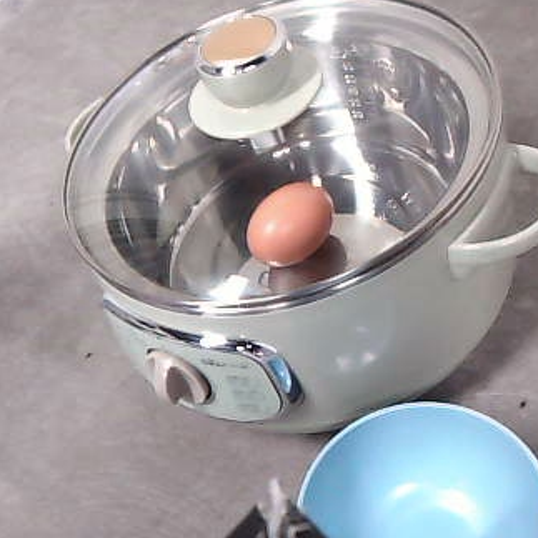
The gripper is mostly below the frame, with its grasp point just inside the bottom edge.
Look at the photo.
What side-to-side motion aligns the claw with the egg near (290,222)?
right: 0.9 cm
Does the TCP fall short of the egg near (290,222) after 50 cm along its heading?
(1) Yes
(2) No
2
